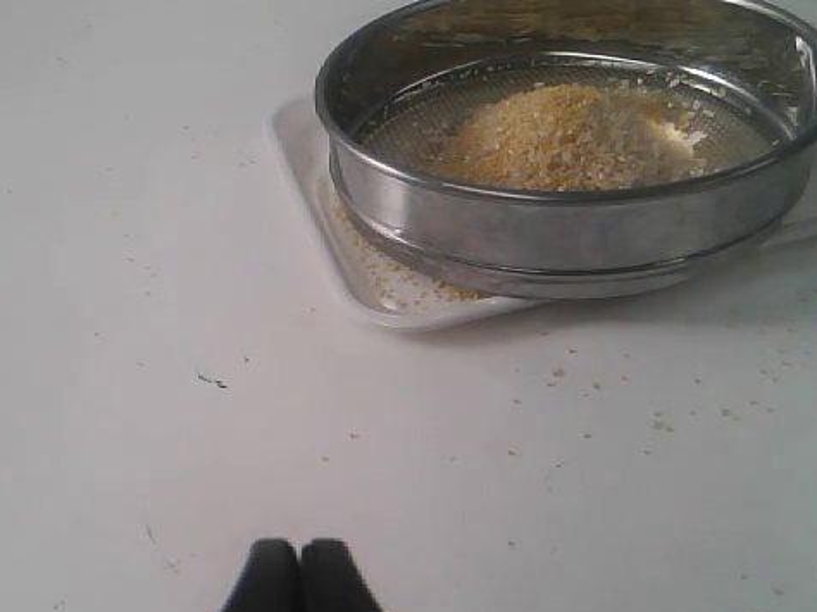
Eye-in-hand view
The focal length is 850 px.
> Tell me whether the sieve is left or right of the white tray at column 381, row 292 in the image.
Right
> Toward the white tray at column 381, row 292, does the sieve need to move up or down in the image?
Down
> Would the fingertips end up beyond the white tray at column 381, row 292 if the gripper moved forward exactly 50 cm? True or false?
True
